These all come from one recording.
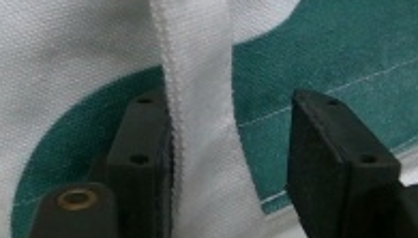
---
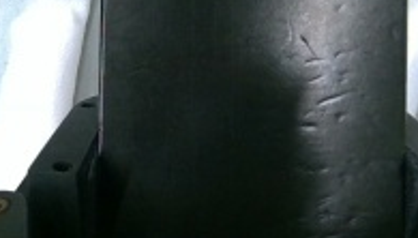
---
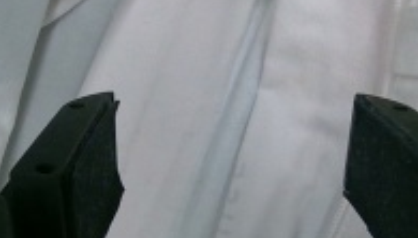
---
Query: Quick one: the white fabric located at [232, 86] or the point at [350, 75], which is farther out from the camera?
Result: white fabric located at [232, 86]
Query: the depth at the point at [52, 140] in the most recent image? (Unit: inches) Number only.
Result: 3.4
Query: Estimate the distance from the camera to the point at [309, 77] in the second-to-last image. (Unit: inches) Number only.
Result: 3.2
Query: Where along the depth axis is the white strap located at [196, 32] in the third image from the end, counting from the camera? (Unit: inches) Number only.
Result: 3.9
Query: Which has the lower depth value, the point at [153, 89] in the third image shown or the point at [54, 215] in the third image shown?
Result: point at [54, 215] in the third image shown
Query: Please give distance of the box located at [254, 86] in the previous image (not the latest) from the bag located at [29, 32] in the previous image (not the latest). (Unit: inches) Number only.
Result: 5.0
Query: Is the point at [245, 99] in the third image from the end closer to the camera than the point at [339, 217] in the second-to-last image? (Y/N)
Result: N.
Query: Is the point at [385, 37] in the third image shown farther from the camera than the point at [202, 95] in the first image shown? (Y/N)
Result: Y.
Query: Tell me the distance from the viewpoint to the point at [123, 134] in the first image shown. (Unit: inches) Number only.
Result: 3.4
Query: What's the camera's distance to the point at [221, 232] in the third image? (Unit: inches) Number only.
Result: 6.7
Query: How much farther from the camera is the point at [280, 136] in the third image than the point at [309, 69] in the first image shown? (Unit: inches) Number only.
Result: 2.1
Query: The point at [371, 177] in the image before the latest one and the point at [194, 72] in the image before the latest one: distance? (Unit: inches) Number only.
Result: 1.4
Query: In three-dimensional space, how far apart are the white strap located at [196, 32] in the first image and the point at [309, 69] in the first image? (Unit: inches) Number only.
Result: 1.8
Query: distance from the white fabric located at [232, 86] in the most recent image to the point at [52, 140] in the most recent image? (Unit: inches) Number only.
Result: 5.1
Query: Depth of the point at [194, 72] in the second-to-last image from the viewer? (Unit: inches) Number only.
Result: 3.3
